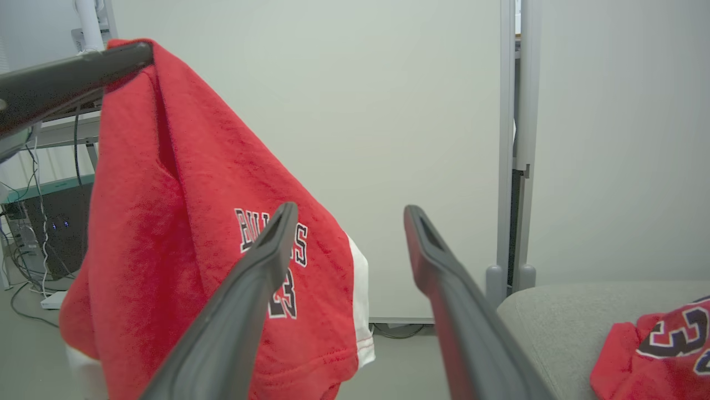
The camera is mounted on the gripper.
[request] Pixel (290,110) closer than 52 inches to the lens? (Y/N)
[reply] Y
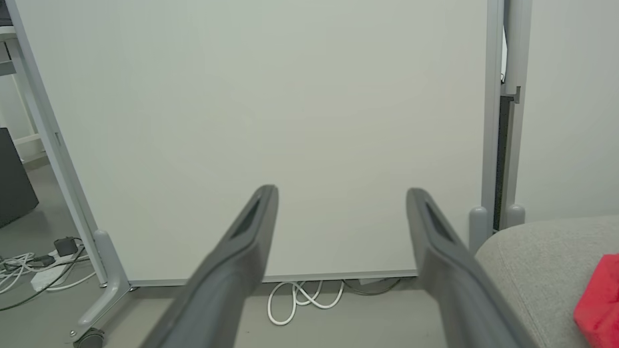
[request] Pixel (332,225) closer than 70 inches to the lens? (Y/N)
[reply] Y
